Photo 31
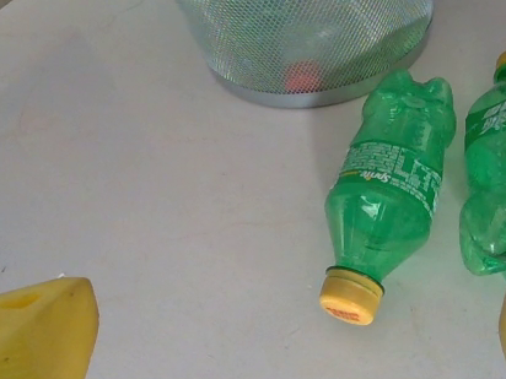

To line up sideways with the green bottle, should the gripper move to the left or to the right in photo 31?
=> right
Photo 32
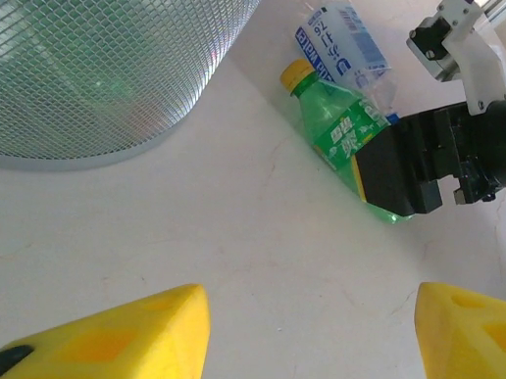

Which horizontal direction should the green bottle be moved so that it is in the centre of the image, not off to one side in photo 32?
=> left
